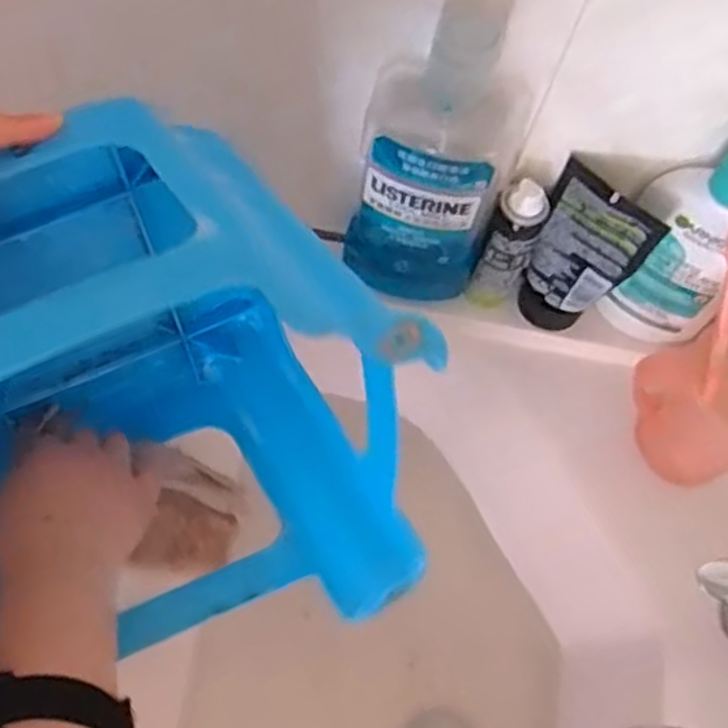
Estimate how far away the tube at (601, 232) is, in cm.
54.7
